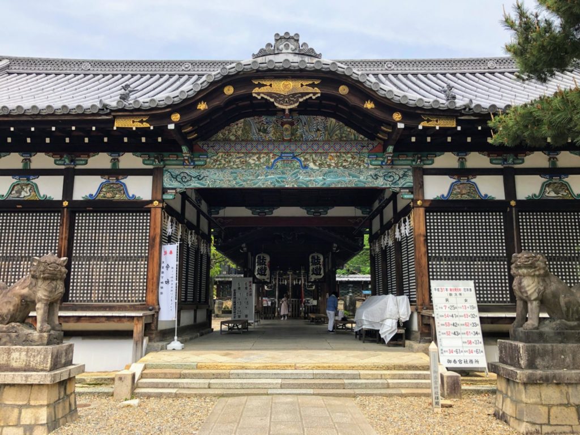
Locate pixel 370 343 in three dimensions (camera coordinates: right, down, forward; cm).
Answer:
(190, 297, 1049)

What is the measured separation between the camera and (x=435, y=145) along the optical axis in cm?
924

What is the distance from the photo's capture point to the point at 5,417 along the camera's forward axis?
203 inches

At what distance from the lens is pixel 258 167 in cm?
945

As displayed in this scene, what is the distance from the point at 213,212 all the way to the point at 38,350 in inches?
394

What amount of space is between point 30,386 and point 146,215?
177 inches

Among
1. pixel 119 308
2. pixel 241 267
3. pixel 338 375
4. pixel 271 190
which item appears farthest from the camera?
pixel 241 267

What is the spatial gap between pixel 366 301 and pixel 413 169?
4.33 metres

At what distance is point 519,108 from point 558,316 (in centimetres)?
261

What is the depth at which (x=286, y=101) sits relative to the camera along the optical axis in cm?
841

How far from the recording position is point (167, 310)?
8.84m

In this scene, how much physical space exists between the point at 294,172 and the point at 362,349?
3932 mm

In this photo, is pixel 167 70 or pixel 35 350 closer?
pixel 35 350

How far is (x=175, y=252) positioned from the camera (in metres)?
8.98

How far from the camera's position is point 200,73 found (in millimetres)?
14883

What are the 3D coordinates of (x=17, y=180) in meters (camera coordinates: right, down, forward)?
(-5.67, -0.76, 9.27)

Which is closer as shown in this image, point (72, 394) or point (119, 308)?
point (72, 394)

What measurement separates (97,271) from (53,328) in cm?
352

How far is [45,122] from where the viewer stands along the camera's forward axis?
8344 millimetres

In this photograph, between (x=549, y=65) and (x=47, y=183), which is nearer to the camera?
(x=549, y=65)

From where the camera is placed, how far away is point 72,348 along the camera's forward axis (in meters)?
5.96

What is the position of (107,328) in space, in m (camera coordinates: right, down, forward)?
(-3.56, 2.16, 8.71)

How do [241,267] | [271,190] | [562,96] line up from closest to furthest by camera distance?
[562,96] < [271,190] < [241,267]
